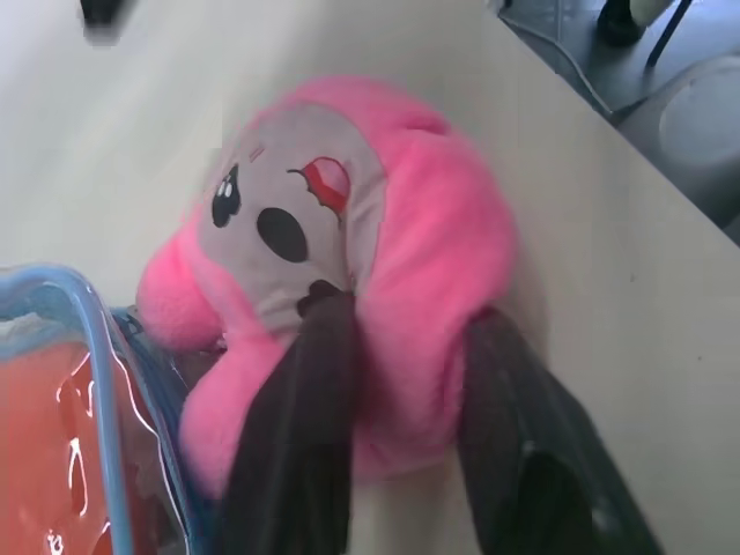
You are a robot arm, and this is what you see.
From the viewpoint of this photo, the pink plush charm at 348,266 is 0.093 m away.
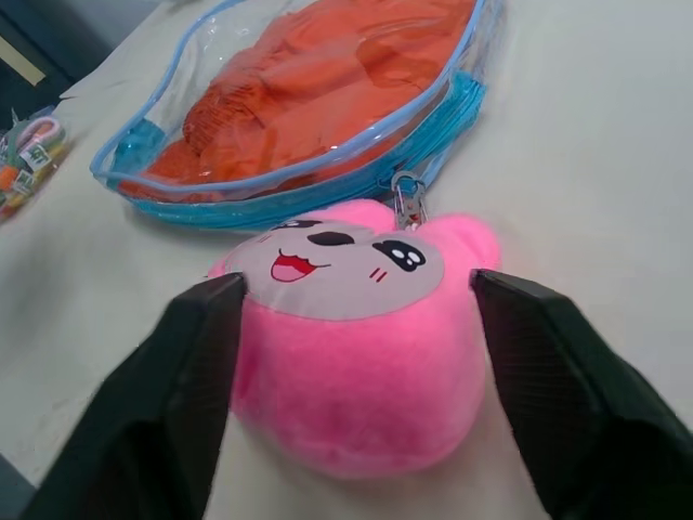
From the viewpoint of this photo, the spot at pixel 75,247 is 0.322 m away.
